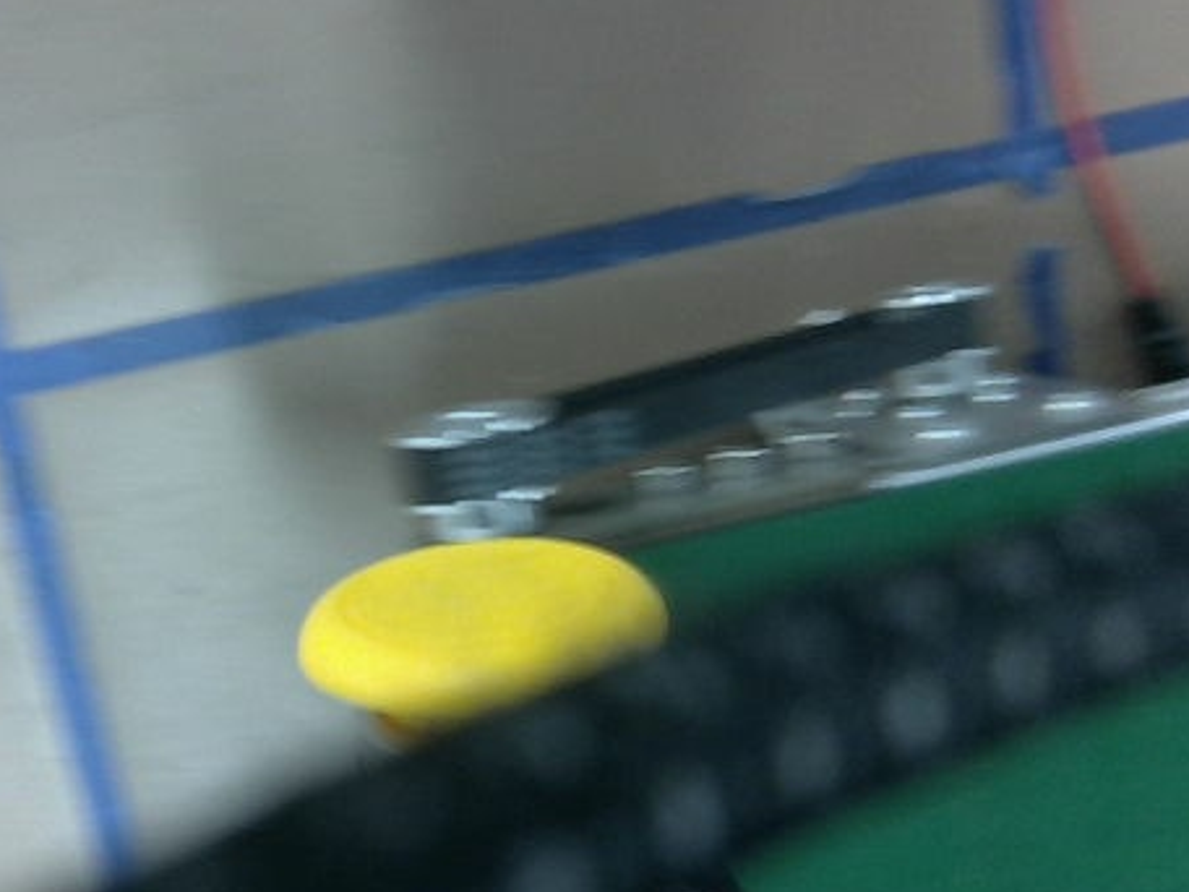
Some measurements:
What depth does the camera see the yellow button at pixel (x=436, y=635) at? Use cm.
16.0 centimeters

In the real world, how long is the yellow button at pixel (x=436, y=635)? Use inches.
1.8 inches

